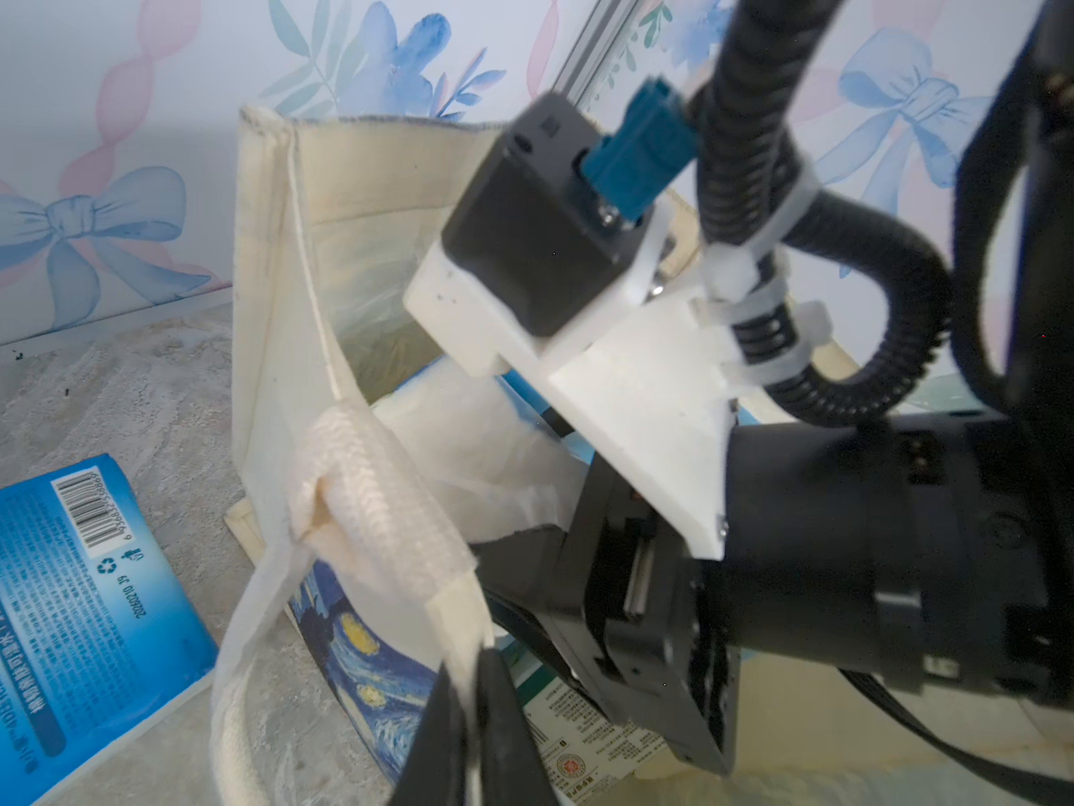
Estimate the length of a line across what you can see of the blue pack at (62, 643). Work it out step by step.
True size ≈ 12.7 cm
Edge pixels: (1, 490), (105, 747)
Apparent size = sqrt((105 - 1)^2 + (747 - 490)^2) = 277 px
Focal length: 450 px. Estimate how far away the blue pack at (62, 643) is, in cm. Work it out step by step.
Distance from the camera = focal length * true size / apparent size = 450 * 12.7 / 277 = 20.6 cm
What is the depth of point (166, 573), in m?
0.24
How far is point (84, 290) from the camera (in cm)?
33.9
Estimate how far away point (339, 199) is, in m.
0.14
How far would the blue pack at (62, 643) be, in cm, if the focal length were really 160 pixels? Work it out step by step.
Distance from the camera = focal length * true size / apparent size = 160 * 12.7 / 277 = 7.3 cm
